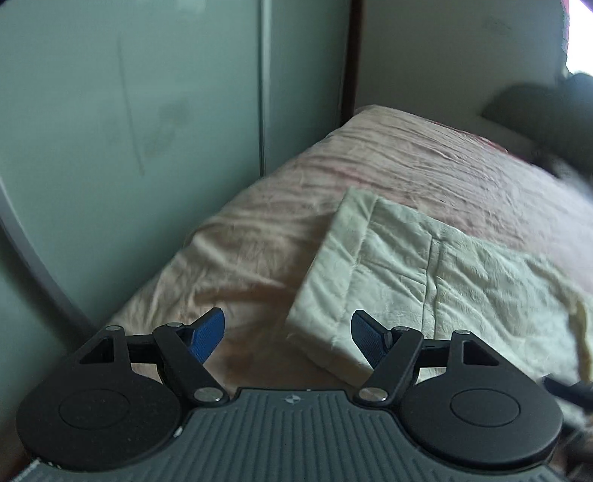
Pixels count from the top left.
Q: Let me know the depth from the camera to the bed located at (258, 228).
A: Somewhere near 27.9 centimetres.
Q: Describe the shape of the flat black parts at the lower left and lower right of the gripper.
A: They are rounded, disc-like parts with a circular outline on top.
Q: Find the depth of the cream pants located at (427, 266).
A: That's 25.0 centimetres.
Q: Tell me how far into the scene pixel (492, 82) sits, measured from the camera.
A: I'd estimate 97.4 centimetres.
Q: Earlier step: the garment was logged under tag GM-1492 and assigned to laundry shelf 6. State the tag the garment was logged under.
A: GM-1492
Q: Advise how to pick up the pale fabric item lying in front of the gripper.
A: Pinch it gently by a folded edge and lift slowly so it doesn't bunch up or drag the sheet along.
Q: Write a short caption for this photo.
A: Gripper facing pale fabric on a bed
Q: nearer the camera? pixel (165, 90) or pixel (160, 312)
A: pixel (160, 312)
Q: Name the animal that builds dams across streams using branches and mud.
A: The beaver
